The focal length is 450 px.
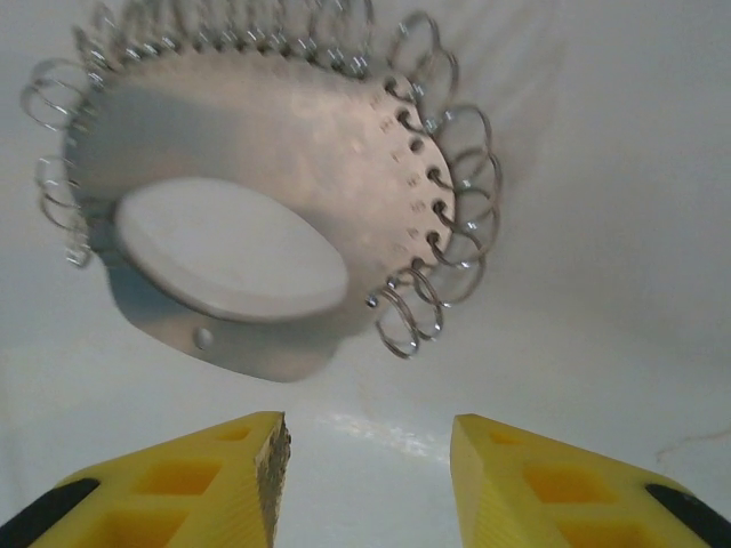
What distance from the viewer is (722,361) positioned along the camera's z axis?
10.7 cm

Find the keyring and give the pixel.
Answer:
[286, 171]

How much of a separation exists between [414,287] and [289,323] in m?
0.049

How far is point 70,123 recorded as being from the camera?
200 mm

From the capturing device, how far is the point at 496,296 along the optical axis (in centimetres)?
12.8

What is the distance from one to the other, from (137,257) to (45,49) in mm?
106

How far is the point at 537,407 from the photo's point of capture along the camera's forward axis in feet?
0.414

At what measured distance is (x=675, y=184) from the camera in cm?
10.7

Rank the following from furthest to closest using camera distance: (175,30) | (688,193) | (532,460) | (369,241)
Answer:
(175,30) > (369,241) > (688,193) > (532,460)

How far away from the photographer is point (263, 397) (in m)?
0.170

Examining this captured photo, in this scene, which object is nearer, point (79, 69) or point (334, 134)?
point (334, 134)

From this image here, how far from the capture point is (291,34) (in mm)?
146

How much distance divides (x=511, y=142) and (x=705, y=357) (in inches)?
2.83

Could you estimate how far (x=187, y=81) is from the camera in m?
0.167

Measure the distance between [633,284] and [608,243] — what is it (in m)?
0.012

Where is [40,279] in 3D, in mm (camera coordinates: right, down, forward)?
(-162, 3, 224)

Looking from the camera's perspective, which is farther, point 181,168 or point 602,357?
point 181,168

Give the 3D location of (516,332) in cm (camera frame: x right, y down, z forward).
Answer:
(4.3, 1.7, 12.6)
